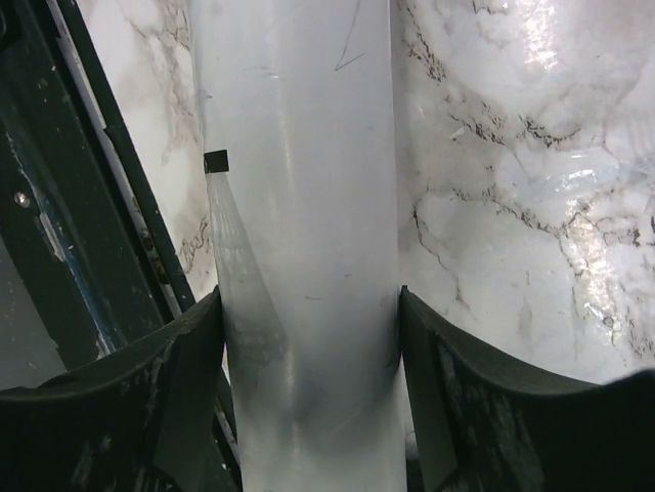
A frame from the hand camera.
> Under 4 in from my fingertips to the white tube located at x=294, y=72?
yep
